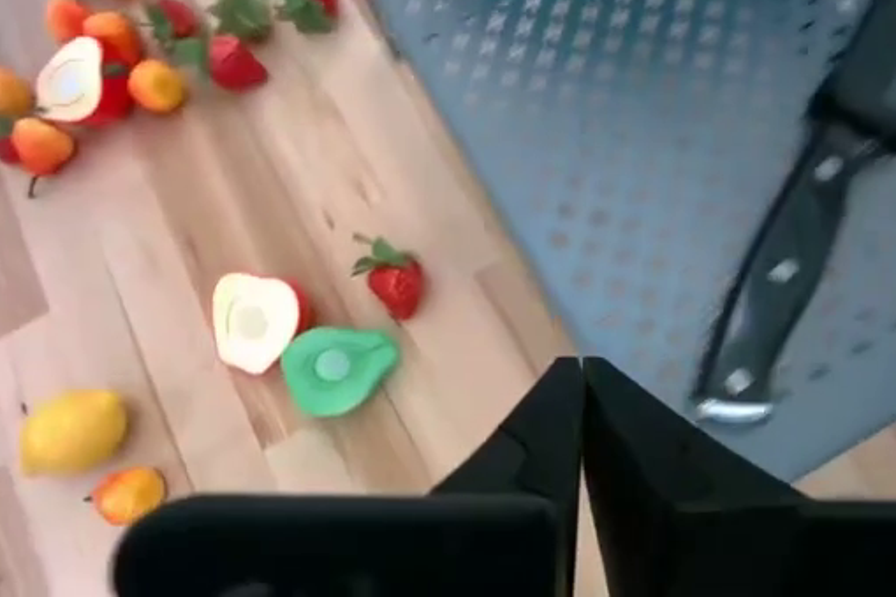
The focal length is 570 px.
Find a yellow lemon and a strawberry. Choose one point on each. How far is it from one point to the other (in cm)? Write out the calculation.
Yellow lemon: pixel (74, 428), depth ≈ 30.2 cm
Strawberry: pixel (395, 279), depth ≈ 31.0 cm
Gap in the image plane ≈ 18.8 cm
Depth gap = 31.0 - 30.2 = 0.8 cm
Straight-line distance = √(gap in the image plane² + depth gap²) = √(18.8² + 0.8²) = 18.8 cm
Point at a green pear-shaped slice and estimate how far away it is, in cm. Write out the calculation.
Pixel: (337, 360)
Edges: (284, 372), (389, 372)
Apparent size = 389 - 284 = 105 px
Real size ≈ 5.5 cm
Depth = focal length · real size / apparent size = 570 · 5.5 / 105 = 29.9 cm
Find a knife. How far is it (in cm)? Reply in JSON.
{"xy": [872, 101], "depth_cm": 18.5}
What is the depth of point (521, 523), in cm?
3.4
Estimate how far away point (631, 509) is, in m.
0.07
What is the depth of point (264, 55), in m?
0.39
